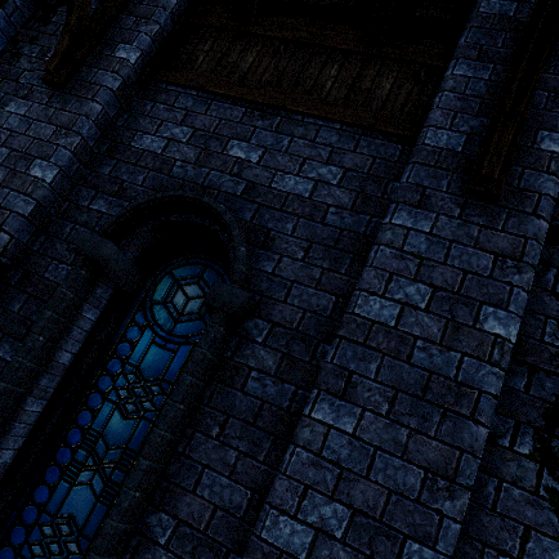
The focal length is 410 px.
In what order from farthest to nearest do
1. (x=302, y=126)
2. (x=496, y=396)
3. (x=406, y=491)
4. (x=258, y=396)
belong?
(x=302, y=126)
(x=258, y=396)
(x=496, y=396)
(x=406, y=491)

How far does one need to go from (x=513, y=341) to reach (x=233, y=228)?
2052 mm

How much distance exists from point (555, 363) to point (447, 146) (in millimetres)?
1731

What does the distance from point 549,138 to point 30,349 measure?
4.13 meters

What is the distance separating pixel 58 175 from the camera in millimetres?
3725

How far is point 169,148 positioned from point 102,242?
1.25m

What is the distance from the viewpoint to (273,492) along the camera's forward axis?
2.37 m

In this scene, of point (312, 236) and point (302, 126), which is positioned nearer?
point (312, 236)

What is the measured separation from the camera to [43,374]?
3075mm

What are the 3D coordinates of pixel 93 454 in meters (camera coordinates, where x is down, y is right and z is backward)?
(1.46, -1.56, -3.26)

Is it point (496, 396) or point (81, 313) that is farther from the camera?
point (81, 313)

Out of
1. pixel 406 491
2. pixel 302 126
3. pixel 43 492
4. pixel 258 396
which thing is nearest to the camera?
pixel 406 491

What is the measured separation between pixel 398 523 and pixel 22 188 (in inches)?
153

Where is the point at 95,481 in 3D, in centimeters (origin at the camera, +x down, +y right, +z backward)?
(164, -150, -316)

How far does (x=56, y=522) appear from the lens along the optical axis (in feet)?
10.0

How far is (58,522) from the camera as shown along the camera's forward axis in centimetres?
305

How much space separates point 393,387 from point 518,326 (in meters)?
0.89

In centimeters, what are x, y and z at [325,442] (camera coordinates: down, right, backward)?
(100, 28, -244)

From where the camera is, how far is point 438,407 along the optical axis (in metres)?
2.47

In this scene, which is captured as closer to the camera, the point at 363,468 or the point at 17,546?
the point at 363,468

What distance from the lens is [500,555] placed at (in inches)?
92.3

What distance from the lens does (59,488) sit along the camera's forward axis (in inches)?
124

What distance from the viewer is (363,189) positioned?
11.6ft
